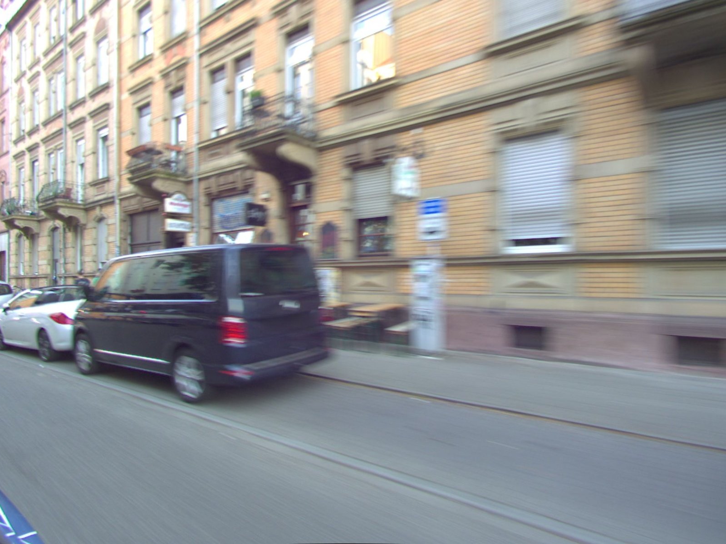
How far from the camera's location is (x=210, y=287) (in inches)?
201

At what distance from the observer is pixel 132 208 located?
16.2 m

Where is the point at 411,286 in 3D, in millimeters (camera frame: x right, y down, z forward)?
(970, 285, 9055)

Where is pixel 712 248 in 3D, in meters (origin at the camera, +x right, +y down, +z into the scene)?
(4.59, -0.30, 6.09)

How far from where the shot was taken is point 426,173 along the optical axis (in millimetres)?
8828

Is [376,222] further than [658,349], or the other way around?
[376,222]

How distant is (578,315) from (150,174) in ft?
38.9

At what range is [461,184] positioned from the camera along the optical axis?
8373 mm

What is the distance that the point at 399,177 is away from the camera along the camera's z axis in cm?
924

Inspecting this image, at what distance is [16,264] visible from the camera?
79.8 ft

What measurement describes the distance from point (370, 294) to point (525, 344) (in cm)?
328

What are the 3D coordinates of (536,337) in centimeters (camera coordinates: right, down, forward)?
(285, 106, 754)

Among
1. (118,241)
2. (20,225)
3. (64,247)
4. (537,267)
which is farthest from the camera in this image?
(20,225)

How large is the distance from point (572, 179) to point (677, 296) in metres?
2.21

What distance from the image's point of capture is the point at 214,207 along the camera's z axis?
13.4 m

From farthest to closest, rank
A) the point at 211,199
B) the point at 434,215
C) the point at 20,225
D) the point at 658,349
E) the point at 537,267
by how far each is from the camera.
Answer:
the point at 20,225 > the point at 211,199 > the point at 434,215 > the point at 537,267 > the point at 658,349

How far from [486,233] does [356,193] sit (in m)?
3.26

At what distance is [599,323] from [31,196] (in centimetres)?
2676

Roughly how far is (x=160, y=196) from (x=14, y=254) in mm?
16219

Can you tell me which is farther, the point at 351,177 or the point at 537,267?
the point at 351,177

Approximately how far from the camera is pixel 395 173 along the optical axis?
26.8 ft

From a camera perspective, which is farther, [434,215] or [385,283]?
[385,283]

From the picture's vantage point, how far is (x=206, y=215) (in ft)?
44.2
